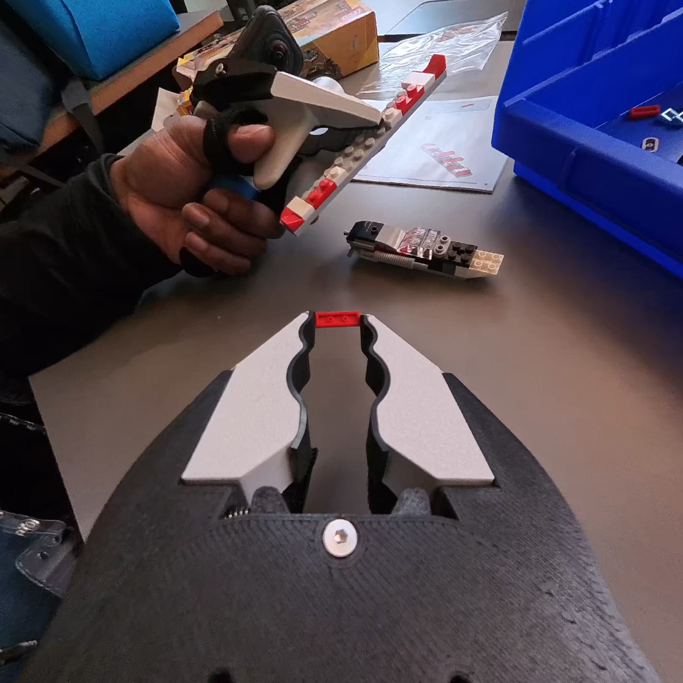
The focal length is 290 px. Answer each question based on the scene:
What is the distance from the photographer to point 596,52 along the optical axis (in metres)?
0.178

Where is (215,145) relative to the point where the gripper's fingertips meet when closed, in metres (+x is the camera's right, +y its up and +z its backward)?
(-0.071, 0.097, -0.011)

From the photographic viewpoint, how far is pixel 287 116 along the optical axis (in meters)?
0.162

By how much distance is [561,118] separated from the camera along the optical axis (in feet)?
0.536

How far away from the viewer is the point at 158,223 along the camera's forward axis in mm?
208

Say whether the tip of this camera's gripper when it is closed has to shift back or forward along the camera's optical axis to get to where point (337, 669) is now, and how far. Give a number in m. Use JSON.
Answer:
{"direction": "back", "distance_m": 0.115}

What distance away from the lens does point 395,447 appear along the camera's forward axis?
0.231 ft

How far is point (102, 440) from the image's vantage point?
20.7cm

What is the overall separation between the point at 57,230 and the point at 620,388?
1.195 ft

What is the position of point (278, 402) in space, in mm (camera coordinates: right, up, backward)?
(-18, -18, -83)

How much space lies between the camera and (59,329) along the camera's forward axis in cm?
24.3

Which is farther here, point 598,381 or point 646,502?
point 598,381

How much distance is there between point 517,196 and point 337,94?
0.485 ft

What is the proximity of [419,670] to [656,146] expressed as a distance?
11.96 inches

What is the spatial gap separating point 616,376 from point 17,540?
0.337 meters

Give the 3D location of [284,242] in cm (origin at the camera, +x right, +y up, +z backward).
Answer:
(-5.1, 8.9, -25.7)

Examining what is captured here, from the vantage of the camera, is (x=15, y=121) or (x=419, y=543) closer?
(x=419, y=543)

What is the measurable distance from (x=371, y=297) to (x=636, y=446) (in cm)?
15.5

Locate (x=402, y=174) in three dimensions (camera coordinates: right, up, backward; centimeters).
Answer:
(5.5, 14.8, -25.5)

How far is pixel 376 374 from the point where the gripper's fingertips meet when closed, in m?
0.057

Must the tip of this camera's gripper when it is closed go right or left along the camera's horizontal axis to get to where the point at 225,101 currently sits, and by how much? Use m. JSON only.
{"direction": "left", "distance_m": 0.070}

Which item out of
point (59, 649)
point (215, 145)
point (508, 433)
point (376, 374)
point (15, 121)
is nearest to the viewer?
point (59, 649)

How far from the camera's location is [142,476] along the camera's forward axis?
0.207 ft

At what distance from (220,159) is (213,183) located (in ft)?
0.114

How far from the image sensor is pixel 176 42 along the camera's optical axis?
0.773m

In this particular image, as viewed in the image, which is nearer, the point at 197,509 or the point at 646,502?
the point at 197,509

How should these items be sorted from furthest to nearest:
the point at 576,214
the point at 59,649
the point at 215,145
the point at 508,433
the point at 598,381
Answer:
the point at 576,214, the point at 215,145, the point at 598,381, the point at 508,433, the point at 59,649
